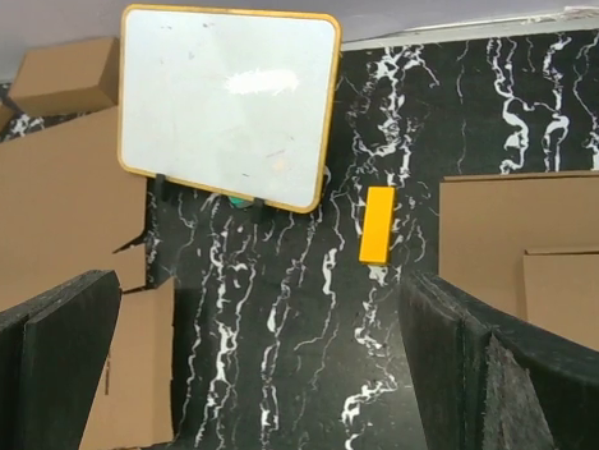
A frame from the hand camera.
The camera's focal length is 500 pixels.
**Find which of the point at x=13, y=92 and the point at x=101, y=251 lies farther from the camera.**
The point at x=13, y=92

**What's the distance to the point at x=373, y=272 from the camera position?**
0.543m

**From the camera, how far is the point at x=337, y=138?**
0.618m

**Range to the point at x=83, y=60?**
0.750m

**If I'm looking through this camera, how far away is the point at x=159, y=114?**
0.627m

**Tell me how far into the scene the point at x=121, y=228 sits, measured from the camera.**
0.671m

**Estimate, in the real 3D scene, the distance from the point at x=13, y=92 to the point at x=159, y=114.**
0.325m

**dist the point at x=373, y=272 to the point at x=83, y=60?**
0.549m

